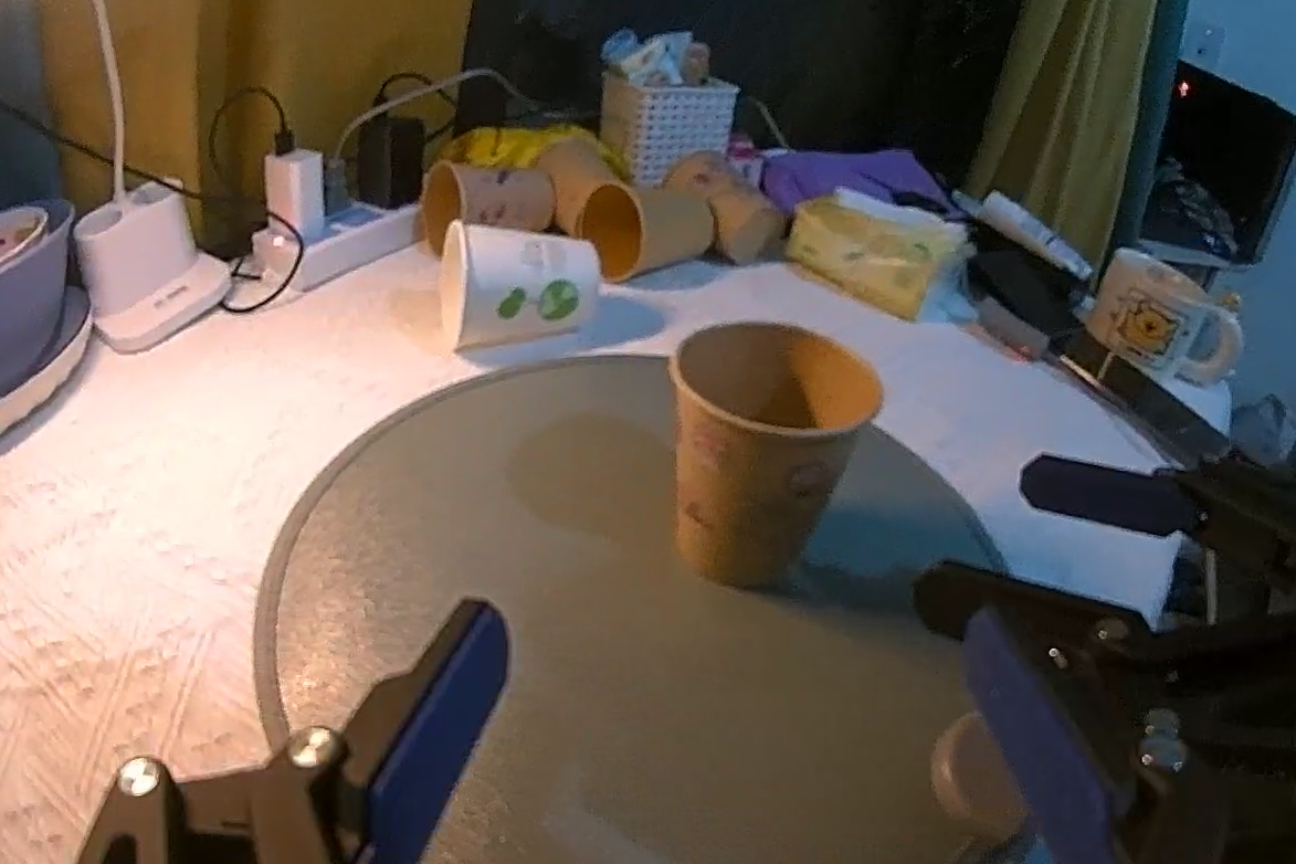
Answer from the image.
Is the brown paper cup seen at column 776, row 406 less broad than 2 inches?
no

The brown paper cup seen at column 776, row 406 is staying where it is; to get the white basket seen at column 653, row 126 there, must it go farther from the camera or closer to it?
closer

From what you can see on screen, is the brown paper cup seen at column 776, row 406 up or down from the white basket seen at column 653, row 126?
down

